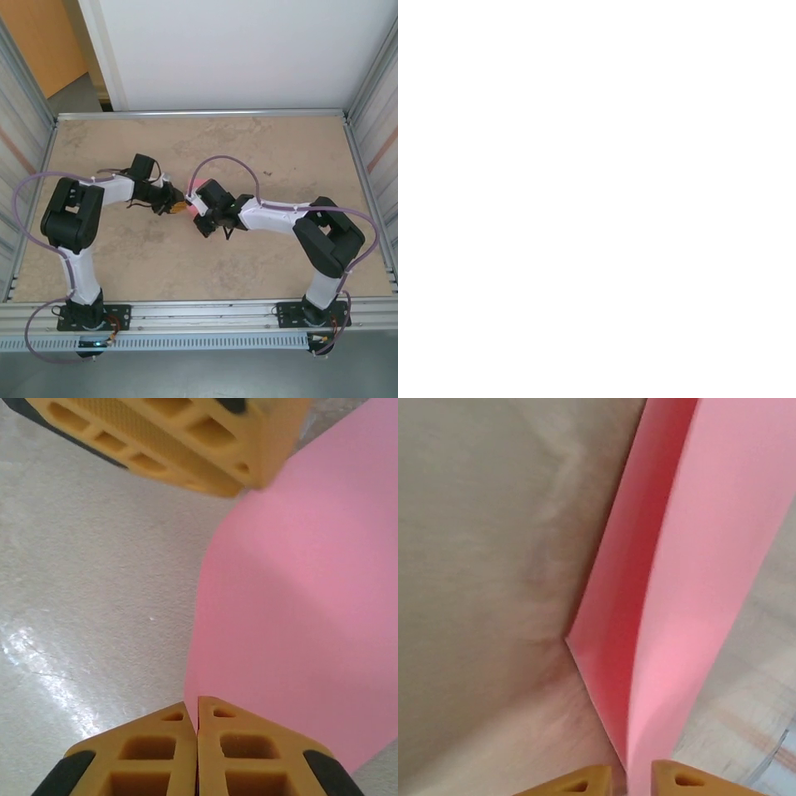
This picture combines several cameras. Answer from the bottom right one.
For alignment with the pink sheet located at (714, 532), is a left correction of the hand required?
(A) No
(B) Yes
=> A
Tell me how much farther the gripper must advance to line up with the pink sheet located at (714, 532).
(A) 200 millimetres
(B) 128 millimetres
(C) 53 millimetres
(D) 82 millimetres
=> C
